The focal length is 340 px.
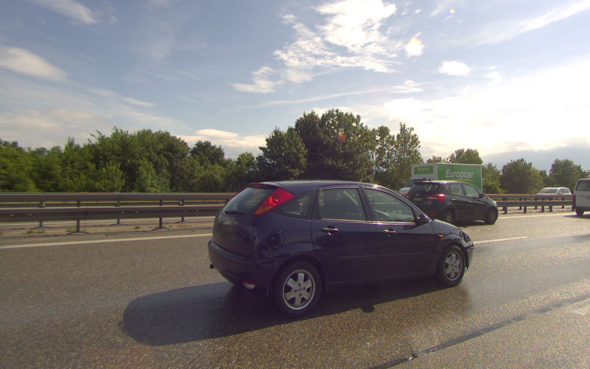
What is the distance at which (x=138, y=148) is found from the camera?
5252 cm

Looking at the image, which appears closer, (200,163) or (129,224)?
(129,224)

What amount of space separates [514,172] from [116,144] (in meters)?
73.3

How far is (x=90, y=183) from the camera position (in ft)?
153

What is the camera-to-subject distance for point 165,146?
187 feet

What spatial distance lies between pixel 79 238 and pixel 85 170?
148 ft

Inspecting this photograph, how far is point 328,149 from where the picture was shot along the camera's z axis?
42342mm

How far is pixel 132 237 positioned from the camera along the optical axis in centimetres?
837

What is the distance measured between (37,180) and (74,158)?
5.47 m

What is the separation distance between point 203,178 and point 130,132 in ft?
97.4

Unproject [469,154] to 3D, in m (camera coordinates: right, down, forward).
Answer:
(30.09, -5.01, 58.27)

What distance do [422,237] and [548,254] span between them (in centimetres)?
460

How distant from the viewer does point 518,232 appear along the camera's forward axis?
10.1m

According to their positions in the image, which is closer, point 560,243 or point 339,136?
point 560,243

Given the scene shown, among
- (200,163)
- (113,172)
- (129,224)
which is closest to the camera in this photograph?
(129,224)

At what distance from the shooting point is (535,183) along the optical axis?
70037 mm

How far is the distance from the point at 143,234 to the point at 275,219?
5.98 m

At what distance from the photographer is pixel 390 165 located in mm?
50839

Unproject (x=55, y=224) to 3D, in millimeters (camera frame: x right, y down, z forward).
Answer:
(-7159, 1141, 10371)

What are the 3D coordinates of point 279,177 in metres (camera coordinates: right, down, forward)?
(-1.81, -0.85, 39.95)

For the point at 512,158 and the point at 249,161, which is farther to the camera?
the point at 512,158

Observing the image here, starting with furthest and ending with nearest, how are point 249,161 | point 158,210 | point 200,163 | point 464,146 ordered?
point 464,146
point 200,163
point 249,161
point 158,210

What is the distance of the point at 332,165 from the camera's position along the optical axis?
41.7 m
